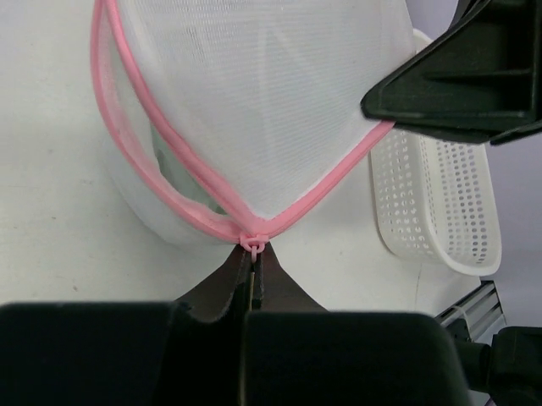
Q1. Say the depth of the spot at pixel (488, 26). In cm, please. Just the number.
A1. 17.1

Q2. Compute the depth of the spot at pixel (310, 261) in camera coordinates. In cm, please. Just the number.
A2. 37.1

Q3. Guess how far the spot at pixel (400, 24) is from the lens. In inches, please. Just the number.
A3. 6.9

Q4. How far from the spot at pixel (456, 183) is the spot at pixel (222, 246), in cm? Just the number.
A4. 46.6

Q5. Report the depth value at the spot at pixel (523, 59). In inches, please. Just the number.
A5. 6.4

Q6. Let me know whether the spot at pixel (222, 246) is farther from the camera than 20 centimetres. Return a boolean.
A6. True

